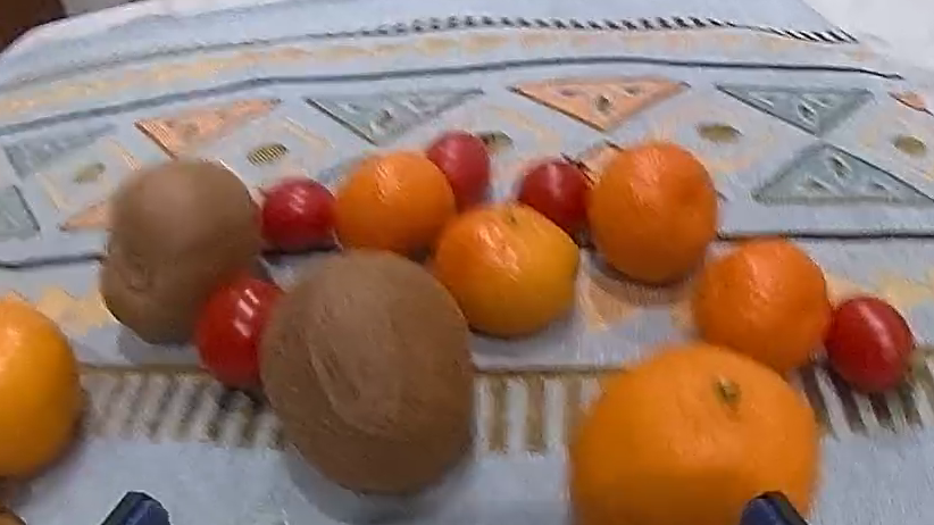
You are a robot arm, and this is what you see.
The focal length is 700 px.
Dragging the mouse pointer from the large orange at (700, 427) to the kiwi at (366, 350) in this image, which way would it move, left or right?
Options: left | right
left
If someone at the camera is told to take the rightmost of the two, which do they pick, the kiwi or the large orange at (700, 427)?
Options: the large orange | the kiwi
the large orange
